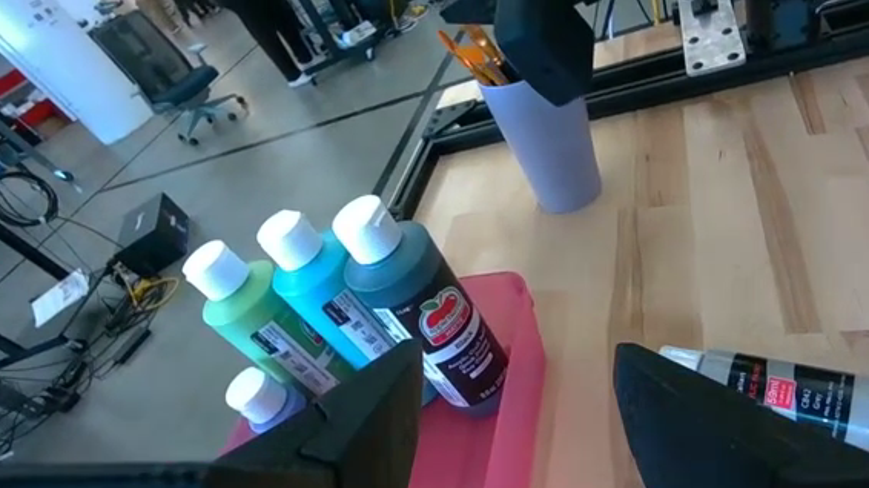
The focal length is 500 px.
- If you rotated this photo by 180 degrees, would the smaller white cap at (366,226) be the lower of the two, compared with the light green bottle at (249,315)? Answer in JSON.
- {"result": "yes"}
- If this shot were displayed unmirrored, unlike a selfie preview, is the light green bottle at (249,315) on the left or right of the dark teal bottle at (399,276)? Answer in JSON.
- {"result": "left"}
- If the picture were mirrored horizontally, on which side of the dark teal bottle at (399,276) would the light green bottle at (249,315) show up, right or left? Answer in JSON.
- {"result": "right"}
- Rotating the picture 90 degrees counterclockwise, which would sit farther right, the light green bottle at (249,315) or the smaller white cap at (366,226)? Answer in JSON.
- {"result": "the light green bottle"}
